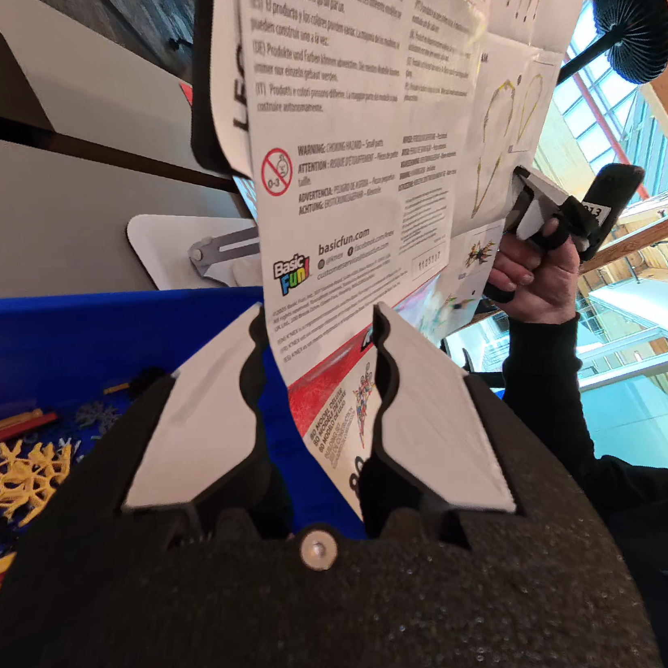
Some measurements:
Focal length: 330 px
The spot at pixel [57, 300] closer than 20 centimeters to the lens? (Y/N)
Y.

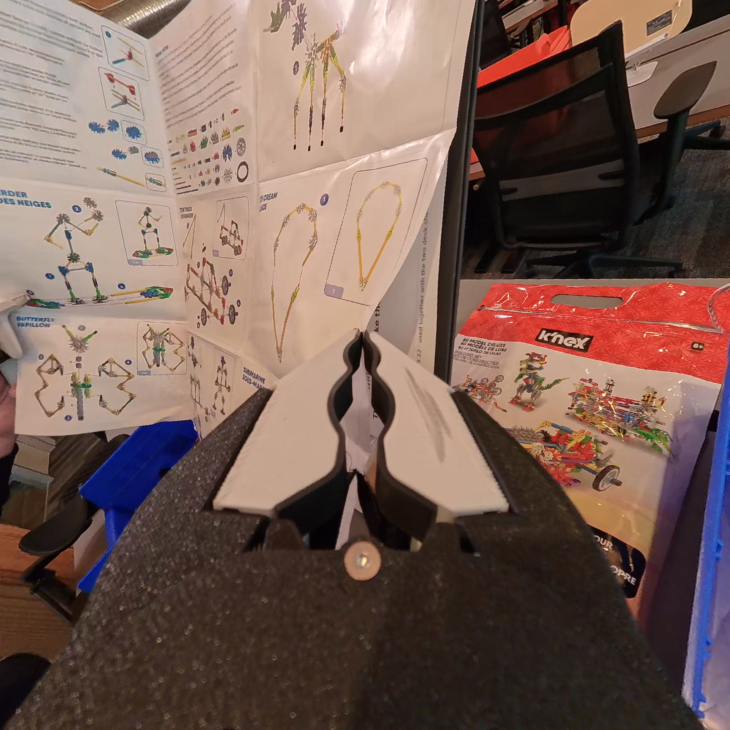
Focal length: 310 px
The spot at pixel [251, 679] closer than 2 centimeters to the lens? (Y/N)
N.

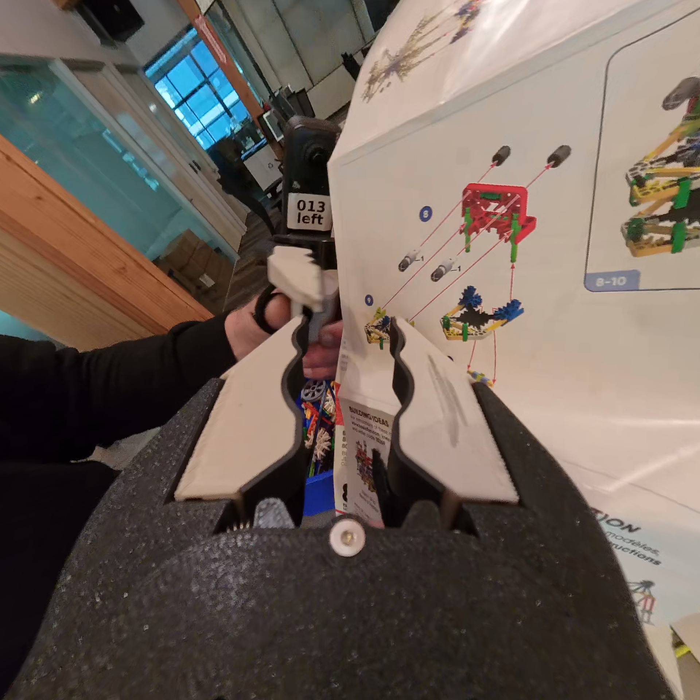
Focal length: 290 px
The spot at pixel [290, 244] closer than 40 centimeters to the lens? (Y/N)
Y.

